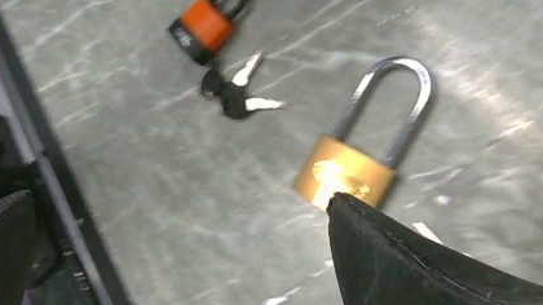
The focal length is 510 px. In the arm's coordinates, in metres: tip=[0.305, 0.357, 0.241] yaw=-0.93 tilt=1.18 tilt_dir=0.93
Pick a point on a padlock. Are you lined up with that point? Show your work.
Padlock: at (338, 168)
Spot straight below the gripper: (391, 231)
Gap right in the picture ≈ -0.028 m
Gap up in the picture ≈ 0.042 m
Picture right, in the arm's axes = (cos(yaw), sin(yaw)) = (cos(-0.93), sin(-0.93)) = (0.598, -0.802)
Picture up, in the arm's axes = (-sin(yaw), cos(yaw)) = (0.802, 0.598)
Move = gap right · picture right + gap up · picture up = -0.028 · (0.598, -0.802) + 0.042 · (0.802, 0.598) = (0.017, 0.048) m
Goal = tip + move = (0.305, 0.357) + (0.017, 0.048) = (0.322, 0.405) m
Length of the move = √(0.017² + 0.048²) = 0.051 m
Lined up (within 0.02 m)? 0.051 ≥ 0.02, so no
